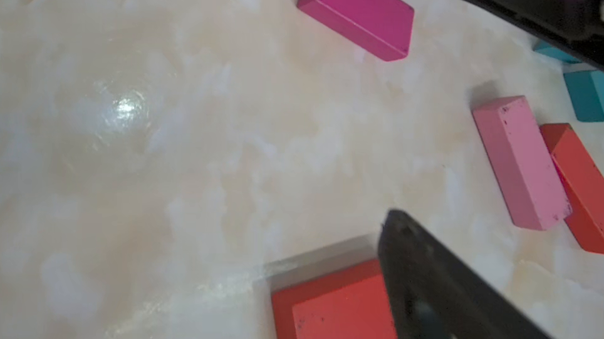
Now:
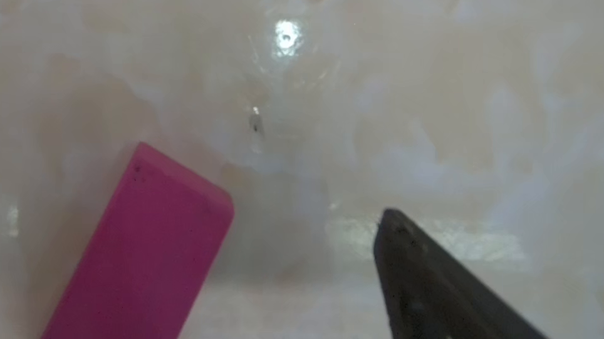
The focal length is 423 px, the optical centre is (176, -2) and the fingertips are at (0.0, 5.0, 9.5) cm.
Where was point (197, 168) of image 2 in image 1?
out of view
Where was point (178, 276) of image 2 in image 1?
out of view
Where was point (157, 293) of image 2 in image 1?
out of view
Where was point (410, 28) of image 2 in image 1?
[94, 18]
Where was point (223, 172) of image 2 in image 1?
out of view
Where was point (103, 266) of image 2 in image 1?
out of view
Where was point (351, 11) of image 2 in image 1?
[52, 9]
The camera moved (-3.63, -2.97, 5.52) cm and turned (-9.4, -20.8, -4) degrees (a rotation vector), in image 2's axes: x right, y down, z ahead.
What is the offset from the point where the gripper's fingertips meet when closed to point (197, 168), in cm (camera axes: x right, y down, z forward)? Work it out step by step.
In image 1: out of view, so can't triangulate
Depth by eye ≈ 11.7 cm
Right of the camera ≈ 0.6 cm
Down from the camera ≈ 4.4 cm
Offset = (right, down, depth) - fingertips = (0.6, 4.4, 11.7) - (0.0, 5.0, 9.5) = (0.6, -0.6, 2.2) cm
Between the fingers? no
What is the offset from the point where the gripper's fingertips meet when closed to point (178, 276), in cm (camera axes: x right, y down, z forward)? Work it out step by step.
In image 1: out of view, so can't triangulate
Depth by eye ≈ 10.2 cm
Right of the camera ≈ 0.0 cm
Down from the camera ≈ 6.3 cm
Offset = (right, down, depth) - fingertips = (0.0, 6.3, 10.2) - (0.0, 5.0, 9.5) = (0.0, 1.3, 0.7) cm
Between the fingers? maybe
